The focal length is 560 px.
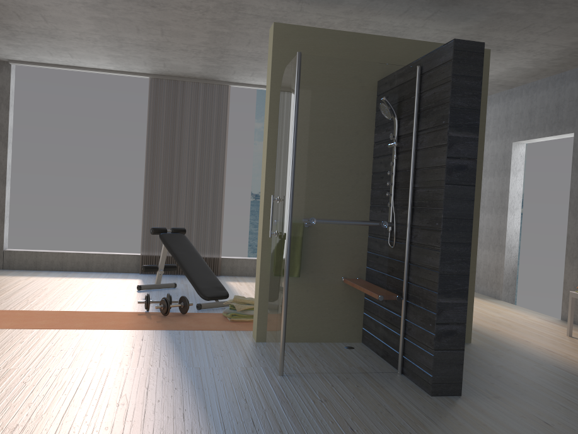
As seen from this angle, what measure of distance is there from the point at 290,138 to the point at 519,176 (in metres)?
4.68

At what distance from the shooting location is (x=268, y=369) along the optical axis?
3.73 metres

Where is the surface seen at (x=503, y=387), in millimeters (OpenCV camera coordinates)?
(1397, 1107, 3633)

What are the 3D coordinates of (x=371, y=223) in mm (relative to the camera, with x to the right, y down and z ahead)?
(545, 44, 3687)

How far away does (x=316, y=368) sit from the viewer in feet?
12.0

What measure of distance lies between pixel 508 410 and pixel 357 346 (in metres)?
0.98

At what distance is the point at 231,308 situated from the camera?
5.13 m

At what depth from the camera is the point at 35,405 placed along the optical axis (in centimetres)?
289

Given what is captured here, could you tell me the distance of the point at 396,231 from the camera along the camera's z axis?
3725mm

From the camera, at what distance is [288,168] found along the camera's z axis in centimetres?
365

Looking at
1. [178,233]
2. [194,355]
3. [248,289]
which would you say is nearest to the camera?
[194,355]

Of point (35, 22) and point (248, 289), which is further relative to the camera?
point (248, 289)

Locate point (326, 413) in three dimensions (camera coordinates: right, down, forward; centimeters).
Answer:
(20, 106, 300)

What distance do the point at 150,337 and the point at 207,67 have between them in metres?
3.92

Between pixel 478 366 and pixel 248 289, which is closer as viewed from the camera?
pixel 478 366

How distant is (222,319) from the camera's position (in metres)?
5.18

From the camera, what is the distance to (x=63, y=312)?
201 inches

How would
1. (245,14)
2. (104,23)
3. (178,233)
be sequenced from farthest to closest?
(178,233)
(104,23)
(245,14)

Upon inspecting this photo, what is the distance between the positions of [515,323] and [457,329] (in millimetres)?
2754

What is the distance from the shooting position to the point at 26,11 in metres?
5.27

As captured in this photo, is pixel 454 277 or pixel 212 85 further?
pixel 212 85

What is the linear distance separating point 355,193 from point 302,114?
0.62 m

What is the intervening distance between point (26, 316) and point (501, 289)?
5596mm
